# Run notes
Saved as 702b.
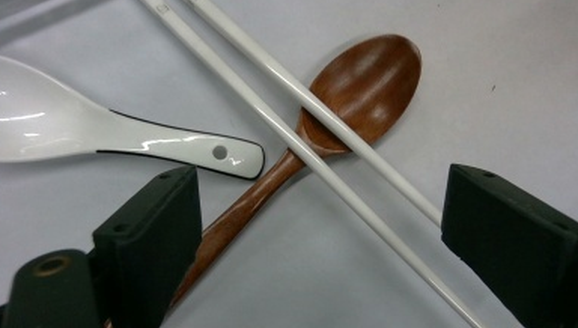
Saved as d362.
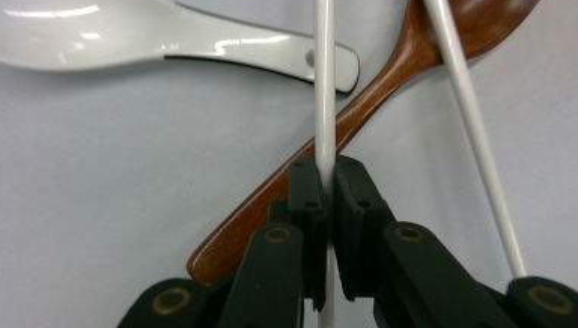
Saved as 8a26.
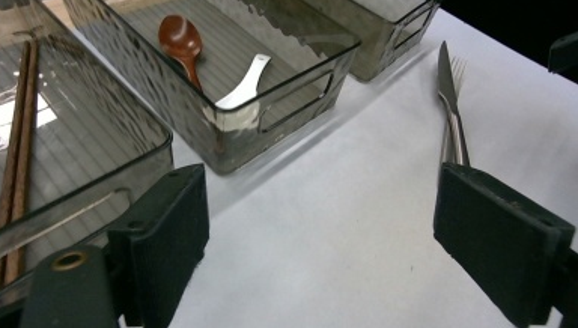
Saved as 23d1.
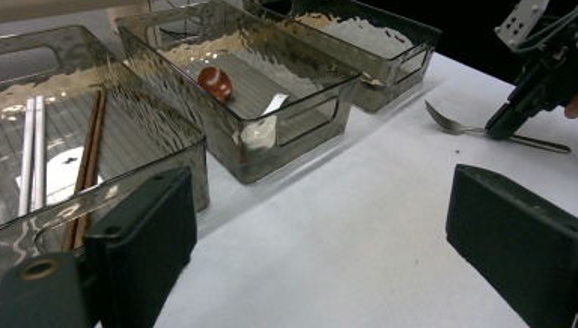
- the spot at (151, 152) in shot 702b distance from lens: 14 cm.
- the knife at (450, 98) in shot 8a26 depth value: 36 cm.
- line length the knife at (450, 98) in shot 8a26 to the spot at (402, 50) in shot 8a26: 9 cm.
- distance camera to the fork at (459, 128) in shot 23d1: 41 cm.
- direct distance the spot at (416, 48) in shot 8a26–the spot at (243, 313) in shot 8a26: 39 cm.
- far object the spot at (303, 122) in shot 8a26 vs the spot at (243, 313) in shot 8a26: The spot at (303, 122) in shot 8a26.
